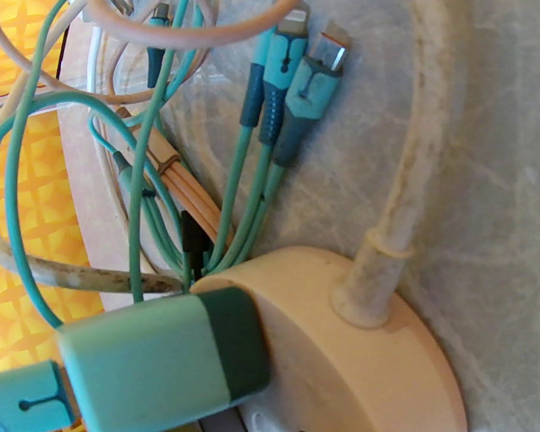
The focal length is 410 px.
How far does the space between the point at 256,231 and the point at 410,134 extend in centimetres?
6.8

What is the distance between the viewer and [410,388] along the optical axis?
0.077m

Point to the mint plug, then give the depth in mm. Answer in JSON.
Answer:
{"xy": [151, 367], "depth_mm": 75}

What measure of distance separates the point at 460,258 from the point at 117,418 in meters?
0.077

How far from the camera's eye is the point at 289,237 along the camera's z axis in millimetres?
124

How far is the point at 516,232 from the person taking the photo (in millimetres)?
65

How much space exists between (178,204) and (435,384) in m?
0.123

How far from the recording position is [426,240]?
3.27 inches

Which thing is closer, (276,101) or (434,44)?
(434,44)

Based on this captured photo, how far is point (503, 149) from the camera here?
0.064 m

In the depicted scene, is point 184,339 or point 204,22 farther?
point 204,22

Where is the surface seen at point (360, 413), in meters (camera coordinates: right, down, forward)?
(0.018, 0.040, 0.073)

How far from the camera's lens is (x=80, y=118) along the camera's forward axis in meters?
0.368

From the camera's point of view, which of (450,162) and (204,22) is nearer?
(450,162)

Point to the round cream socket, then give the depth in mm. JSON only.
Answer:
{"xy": [387, 355], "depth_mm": 80}

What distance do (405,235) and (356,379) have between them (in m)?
0.031

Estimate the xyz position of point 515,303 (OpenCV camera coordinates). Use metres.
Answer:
(0.048, 0.017, 0.067)

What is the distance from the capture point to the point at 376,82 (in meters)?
0.084

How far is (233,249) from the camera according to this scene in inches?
5.26
